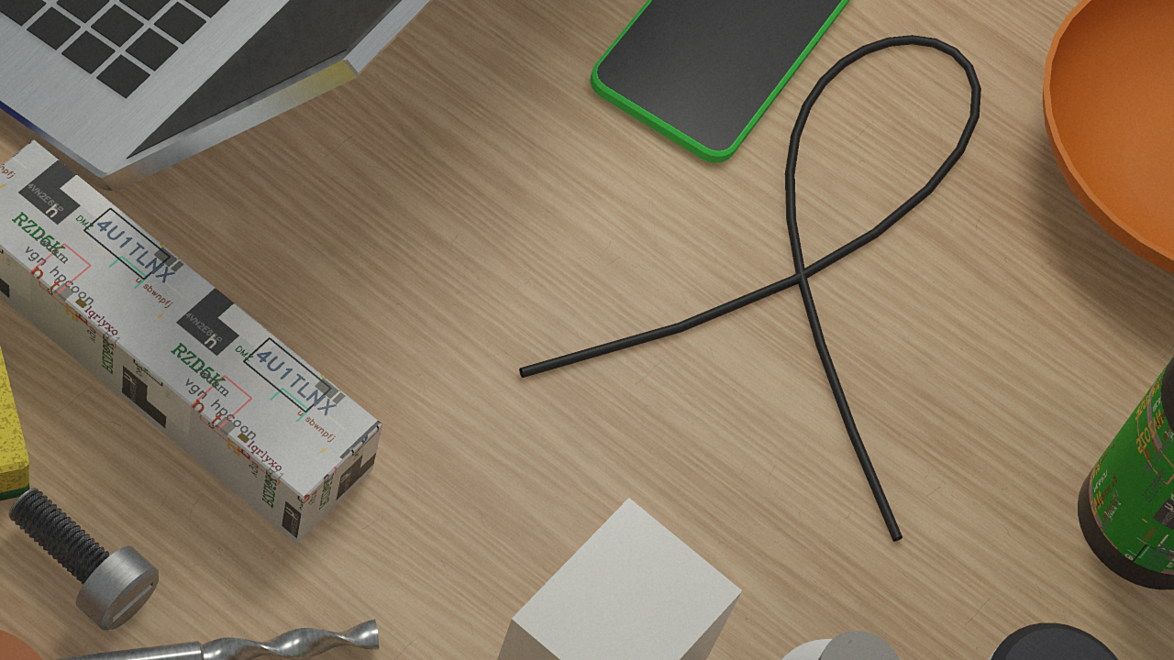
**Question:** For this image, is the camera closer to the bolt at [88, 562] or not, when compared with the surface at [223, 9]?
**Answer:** yes

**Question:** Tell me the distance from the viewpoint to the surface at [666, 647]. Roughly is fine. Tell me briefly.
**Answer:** The surface at [666, 647] has a depth from the camera of 38 inches.

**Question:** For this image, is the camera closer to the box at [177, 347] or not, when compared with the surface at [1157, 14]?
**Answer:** yes

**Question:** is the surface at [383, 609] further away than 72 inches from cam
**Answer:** no

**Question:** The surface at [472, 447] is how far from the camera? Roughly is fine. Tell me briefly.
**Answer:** In this image, the depth of the surface at [472, 447] is roughly 42 inches.

